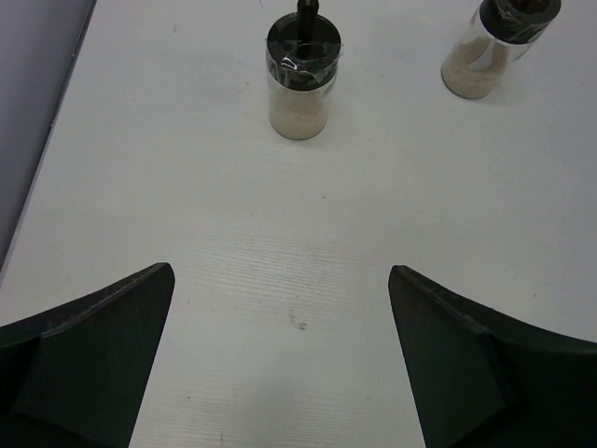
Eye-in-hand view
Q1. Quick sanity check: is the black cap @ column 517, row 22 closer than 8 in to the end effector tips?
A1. No.

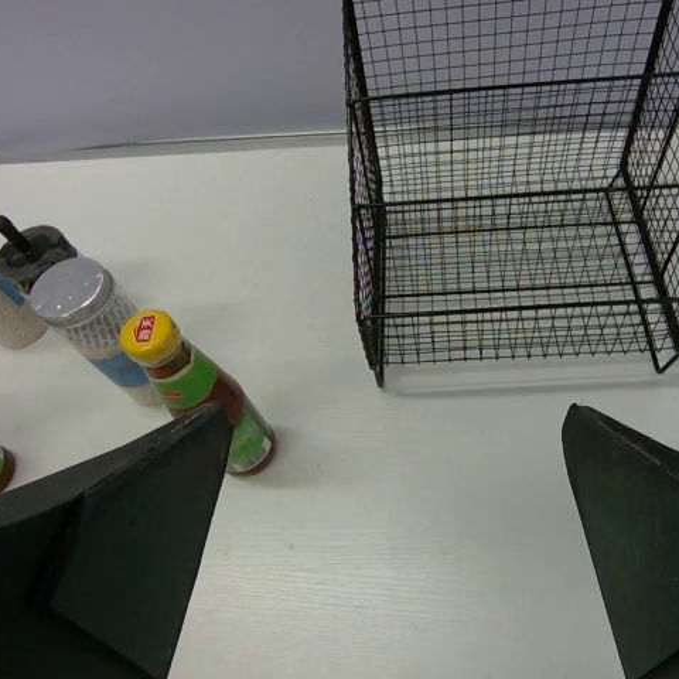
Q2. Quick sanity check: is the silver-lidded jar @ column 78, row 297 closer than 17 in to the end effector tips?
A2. Yes.

